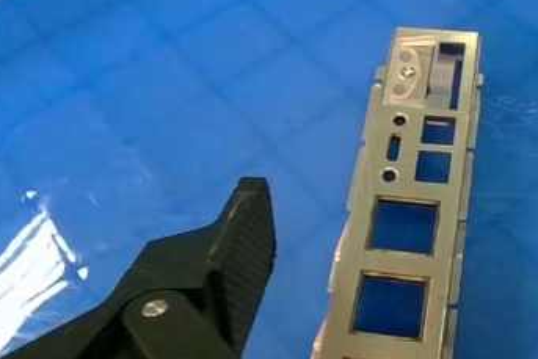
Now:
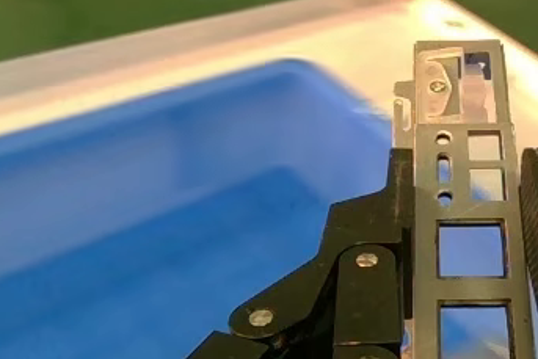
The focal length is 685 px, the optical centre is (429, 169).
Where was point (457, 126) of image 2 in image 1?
moved
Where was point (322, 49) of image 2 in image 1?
out of view
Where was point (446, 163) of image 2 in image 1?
moved
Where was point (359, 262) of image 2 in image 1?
on the gripper
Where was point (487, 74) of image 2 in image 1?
moved
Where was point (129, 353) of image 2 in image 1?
[145, 91]
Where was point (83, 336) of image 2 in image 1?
[88, 76]
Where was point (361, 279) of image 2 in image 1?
on the gripper
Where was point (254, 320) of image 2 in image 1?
on the gripper
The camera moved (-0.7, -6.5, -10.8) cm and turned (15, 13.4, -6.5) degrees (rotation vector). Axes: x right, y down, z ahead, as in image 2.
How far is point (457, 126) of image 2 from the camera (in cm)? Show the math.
In image 1: it moved, so can't triangulate
Depth ≈ 16.7 cm
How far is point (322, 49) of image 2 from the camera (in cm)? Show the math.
In image 1: out of view, so can't triangulate
Depth ≈ 54.7 cm
